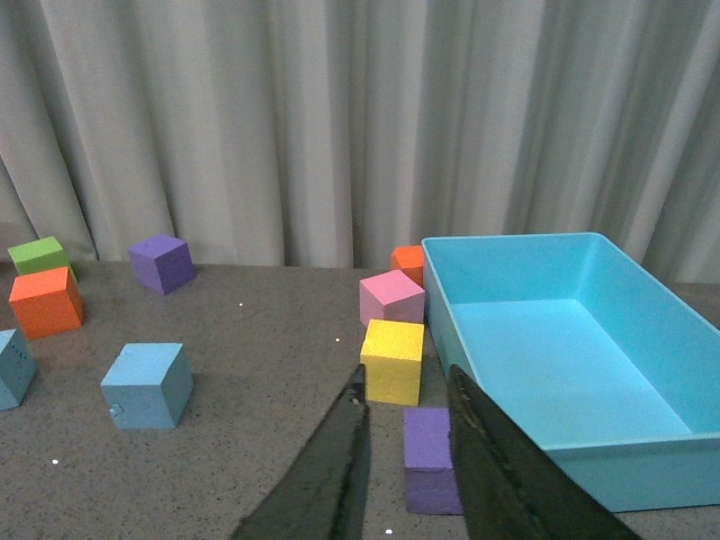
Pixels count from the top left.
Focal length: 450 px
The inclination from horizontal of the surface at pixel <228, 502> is 0 degrees.
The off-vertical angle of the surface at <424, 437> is 88 degrees.
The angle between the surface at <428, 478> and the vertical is 1 degree.
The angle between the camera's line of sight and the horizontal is 30 degrees.
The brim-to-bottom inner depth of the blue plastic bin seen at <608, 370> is 0.095 meters.
